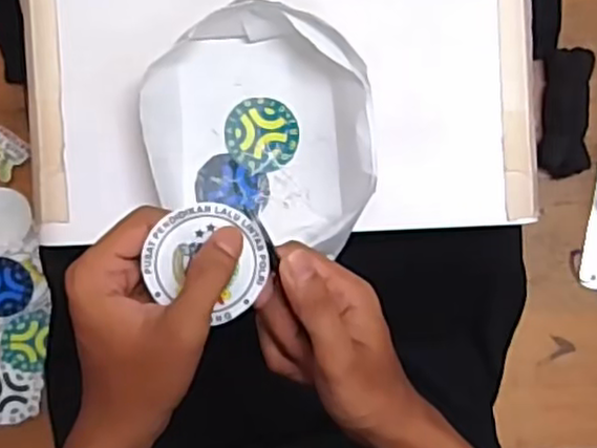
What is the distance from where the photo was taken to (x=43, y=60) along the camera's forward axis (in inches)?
22.08

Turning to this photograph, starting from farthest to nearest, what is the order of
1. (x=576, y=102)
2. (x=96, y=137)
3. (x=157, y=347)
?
(x=576, y=102), (x=96, y=137), (x=157, y=347)

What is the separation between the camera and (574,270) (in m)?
0.739

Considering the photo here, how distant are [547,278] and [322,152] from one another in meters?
0.321

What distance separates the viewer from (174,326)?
0.353 m

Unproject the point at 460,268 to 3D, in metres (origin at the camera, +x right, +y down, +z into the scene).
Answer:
(0.160, 0.045, 0.692)

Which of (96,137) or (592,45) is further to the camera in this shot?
(592,45)

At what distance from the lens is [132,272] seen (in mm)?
377

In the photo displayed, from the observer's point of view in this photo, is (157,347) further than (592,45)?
No

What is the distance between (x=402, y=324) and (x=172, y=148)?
1.004 feet

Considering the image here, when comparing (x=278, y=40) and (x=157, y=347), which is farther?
(x=278, y=40)

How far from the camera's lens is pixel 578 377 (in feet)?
2.400

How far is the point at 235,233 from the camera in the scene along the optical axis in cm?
37.6

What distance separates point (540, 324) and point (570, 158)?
17.3 cm

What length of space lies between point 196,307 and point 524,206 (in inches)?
12.79

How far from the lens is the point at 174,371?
1.176 ft

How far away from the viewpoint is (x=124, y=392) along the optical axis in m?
0.358

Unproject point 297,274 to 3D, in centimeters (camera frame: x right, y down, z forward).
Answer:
(0.0, 2.7, 37.6)

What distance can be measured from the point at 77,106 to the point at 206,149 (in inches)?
4.09

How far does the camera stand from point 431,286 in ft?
2.307

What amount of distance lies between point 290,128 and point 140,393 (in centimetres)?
27.0

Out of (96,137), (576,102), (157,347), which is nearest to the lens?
(157,347)

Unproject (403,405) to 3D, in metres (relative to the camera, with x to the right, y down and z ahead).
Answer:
(0.060, 0.104, 0.396)
